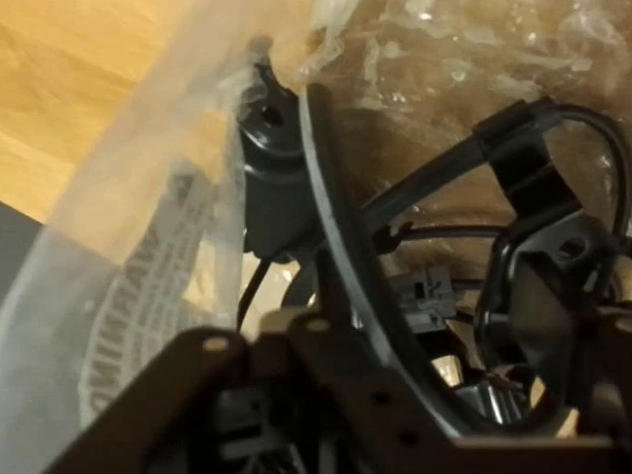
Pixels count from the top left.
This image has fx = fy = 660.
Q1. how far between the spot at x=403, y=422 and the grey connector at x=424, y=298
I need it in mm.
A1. Straight line: 132 millimetres.

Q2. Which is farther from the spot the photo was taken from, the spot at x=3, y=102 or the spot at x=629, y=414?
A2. That's the spot at x=3, y=102.

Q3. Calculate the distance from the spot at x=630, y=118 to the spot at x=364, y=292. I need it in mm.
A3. Somewhere around 86 millimetres.

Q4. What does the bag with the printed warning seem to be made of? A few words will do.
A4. Clear, thin plastic

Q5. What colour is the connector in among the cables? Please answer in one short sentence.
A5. The connector is grey.

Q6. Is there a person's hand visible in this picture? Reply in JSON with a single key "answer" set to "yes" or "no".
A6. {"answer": "no"}

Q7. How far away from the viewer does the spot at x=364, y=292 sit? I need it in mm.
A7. It's roughly 145 millimetres from the lens.

